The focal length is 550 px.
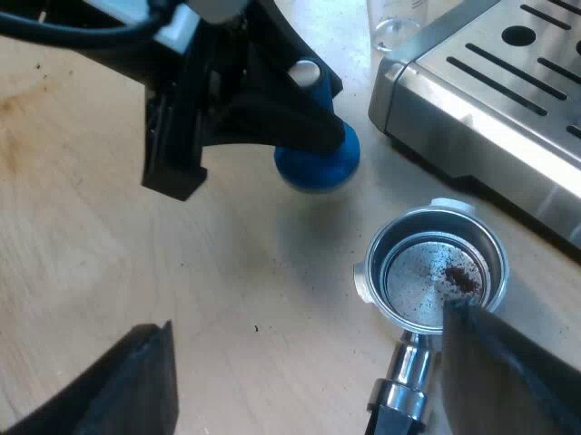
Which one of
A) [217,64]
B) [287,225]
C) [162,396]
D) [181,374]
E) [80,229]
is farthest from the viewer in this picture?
[80,229]

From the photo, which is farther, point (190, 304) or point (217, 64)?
point (190, 304)

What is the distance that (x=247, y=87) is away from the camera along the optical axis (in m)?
0.229

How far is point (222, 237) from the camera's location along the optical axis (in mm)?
338

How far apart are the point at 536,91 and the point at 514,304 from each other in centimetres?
11.2

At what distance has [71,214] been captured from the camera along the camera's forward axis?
0.367 m

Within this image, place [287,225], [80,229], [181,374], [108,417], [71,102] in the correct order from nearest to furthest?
[108,417] < [181,374] < [287,225] < [80,229] < [71,102]

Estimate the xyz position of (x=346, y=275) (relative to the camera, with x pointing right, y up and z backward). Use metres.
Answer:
(0.027, -0.027, -0.311)

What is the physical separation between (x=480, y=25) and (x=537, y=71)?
49 millimetres

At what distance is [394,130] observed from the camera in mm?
330

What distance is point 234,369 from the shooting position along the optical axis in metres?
0.290

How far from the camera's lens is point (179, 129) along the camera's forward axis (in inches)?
8.41

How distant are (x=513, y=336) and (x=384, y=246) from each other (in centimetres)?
15.3

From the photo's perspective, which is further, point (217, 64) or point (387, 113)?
point (387, 113)

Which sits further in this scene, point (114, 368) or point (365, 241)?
point (365, 241)

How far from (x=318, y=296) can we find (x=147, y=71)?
5.82 inches

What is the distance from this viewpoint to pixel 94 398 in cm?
8.0

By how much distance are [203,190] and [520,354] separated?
0.294 meters

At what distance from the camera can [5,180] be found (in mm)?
395

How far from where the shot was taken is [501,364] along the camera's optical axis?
0.089m

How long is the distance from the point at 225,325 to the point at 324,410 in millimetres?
72

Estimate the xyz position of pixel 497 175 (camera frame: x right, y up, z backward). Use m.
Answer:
(0.101, 0.027, -0.284)

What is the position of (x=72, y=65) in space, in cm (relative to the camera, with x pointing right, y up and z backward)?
(-18.5, 13.3, -45.8)
